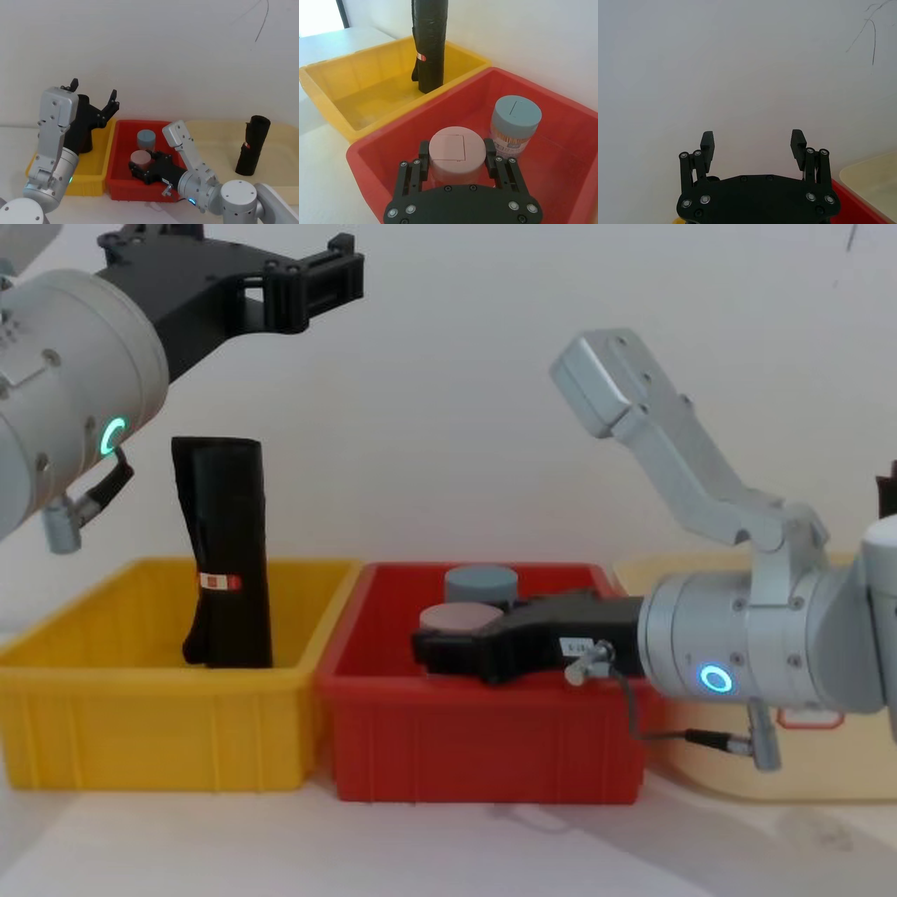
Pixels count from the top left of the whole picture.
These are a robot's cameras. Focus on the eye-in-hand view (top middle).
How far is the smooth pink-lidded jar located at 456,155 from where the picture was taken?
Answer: Roughly 15.6 centimetres
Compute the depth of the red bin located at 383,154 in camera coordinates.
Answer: Roughly 19.2 centimetres
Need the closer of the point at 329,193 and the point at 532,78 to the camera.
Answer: The point at 329,193
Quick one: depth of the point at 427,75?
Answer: Roughly 30.7 centimetres
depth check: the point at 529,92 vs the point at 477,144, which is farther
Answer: The point at 529,92
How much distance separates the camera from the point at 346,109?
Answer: Roughly 30.1 centimetres
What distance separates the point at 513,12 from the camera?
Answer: Roughly 27.4 centimetres
